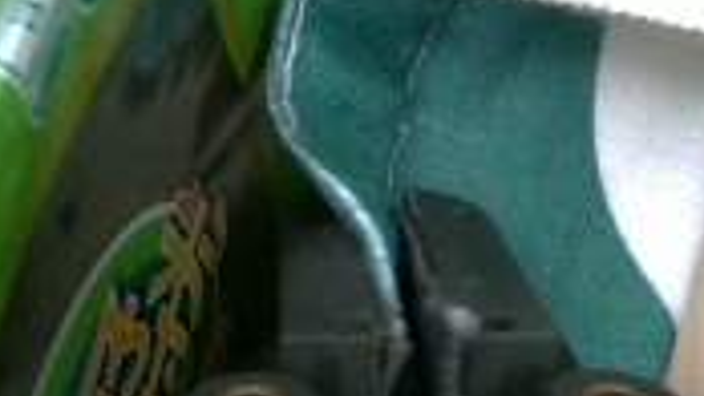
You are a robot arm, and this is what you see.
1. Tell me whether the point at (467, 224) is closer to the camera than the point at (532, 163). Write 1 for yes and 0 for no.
1
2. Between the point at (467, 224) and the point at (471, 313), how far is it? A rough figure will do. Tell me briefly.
Looks like 2 centimeters.
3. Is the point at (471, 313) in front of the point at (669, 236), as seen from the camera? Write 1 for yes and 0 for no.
1
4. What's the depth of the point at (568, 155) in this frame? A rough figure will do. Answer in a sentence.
That's 15 centimeters.
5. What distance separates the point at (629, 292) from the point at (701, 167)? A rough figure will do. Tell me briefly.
About 3 centimeters.
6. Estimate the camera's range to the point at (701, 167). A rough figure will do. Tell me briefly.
Estimated at 15 centimeters.
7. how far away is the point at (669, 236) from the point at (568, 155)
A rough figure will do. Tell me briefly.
2 centimeters
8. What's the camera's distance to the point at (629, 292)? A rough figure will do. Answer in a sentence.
I'd say 14 centimeters.
